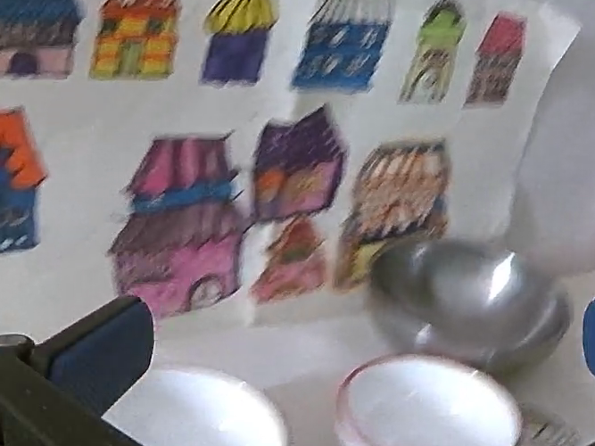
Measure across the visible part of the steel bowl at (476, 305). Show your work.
Physical size: about 12.0 cm
Edge pixels: (369, 282), (567, 327)
Size in the image = sqrt((567 - 369)^2 + (327 - 282)^2) = 203 px
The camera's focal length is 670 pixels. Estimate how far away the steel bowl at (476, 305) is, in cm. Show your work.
Depth = focal length * physical size / size in the image = 670 * 12.0 / 203 = 39.6 cm
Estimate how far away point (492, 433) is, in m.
0.30
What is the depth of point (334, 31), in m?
0.36
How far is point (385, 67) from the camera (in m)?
0.39
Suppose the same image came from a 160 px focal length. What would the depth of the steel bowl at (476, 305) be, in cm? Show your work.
Depth = focal length * physical size / size in the image = 160 * 12.0 / 203 = 9.5 cm
